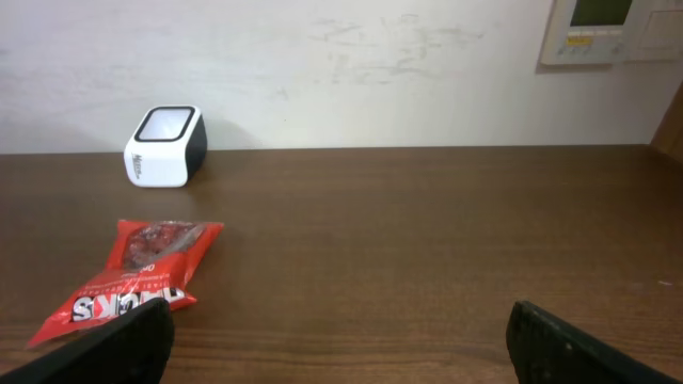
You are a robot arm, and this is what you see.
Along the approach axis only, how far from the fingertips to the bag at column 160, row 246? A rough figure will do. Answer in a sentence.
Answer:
The forward offset of the bag at column 160, row 246 from the gripper's fingertips along the gripper's pointing direction is 0.22 metres.
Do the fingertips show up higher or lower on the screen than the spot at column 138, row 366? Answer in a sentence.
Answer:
In the picture, the fingertips appear higher than the spot at column 138, row 366.
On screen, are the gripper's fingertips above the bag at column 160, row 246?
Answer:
No.
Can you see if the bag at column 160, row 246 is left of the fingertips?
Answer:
Yes
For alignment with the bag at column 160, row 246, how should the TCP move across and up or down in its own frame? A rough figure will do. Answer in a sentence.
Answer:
The gripper should go 0.18 metres to the left and 0.13 metres down.
